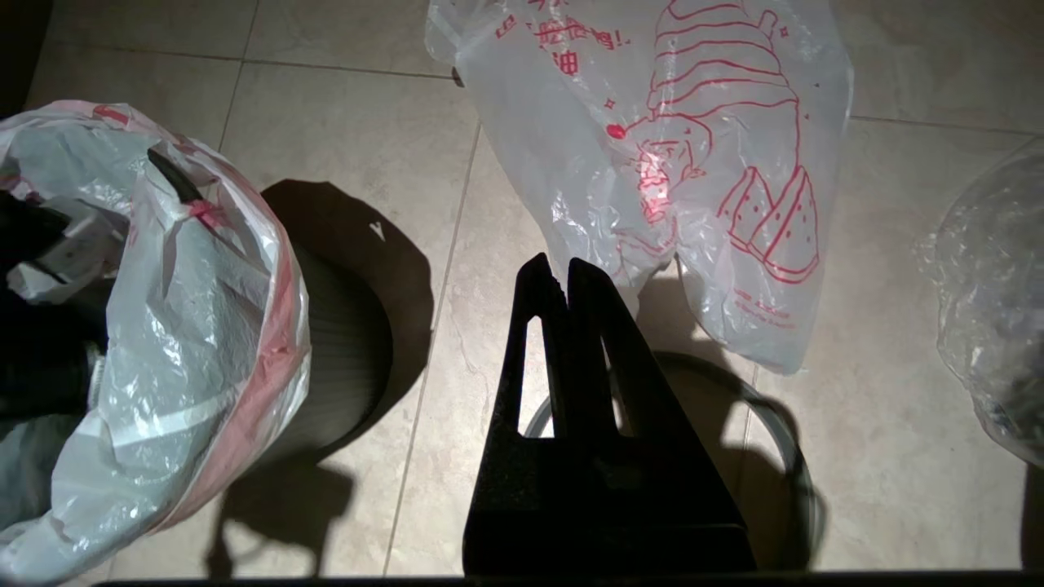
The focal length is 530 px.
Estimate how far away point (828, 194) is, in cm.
40.3
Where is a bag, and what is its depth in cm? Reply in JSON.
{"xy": [201, 390], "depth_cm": 26.5}
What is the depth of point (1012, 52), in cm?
46.0
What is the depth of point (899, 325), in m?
0.45
